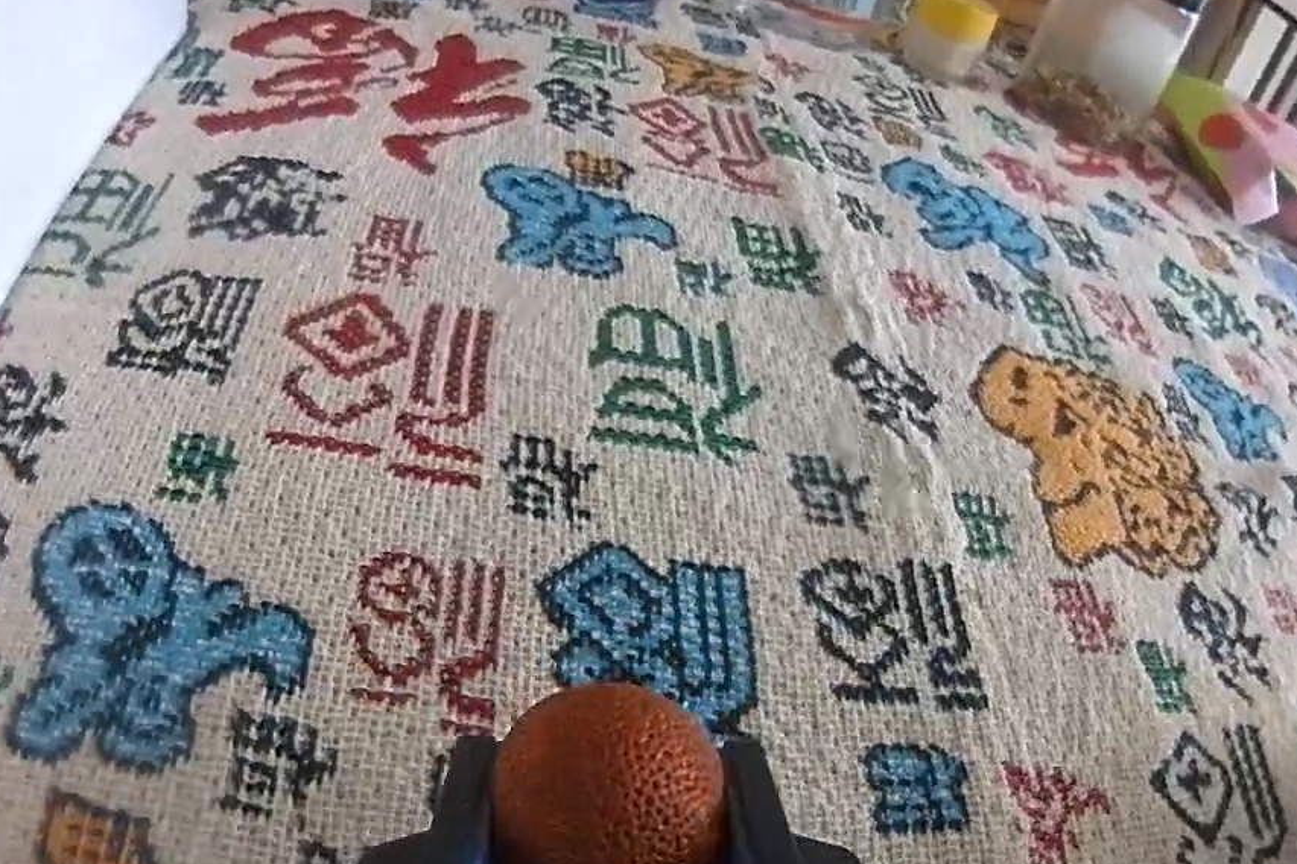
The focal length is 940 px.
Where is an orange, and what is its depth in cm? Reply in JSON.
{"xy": [610, 779], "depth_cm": 10.2}
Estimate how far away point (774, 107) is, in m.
0.35
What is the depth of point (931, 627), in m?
0.20
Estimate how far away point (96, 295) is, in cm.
21.0
